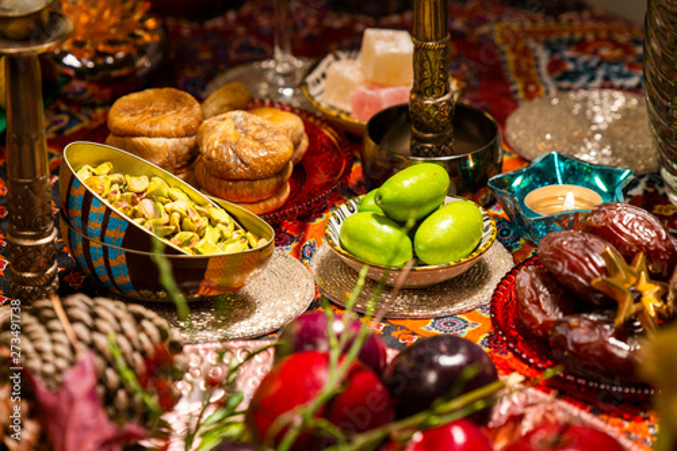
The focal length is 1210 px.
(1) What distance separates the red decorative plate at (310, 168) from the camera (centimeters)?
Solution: Seen from the camera, the red decorative plate at (310, 168) lies at a depth of 75.4 centimeters.
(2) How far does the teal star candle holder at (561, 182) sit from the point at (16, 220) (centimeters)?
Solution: Between the point at (16, 220) and the teal star candle holder at (561, 182), the distance is 32.0 centimeters.
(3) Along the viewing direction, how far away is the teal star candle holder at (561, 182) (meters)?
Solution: Looking through the camera, the teal star candle holder at (561, 182) is about 0.711 meters away.
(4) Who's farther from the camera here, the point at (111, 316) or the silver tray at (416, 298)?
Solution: Of the pair the point at (111, 316) and the silver tray at (416, 298), the one farther out is the silver tray at (416, 298).
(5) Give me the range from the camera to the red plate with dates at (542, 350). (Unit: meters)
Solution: From the viewpoint of this photo, the red plate with dates at (542, 350) is 0.579 meters away.
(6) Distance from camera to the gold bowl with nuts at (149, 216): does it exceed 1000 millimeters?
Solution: no
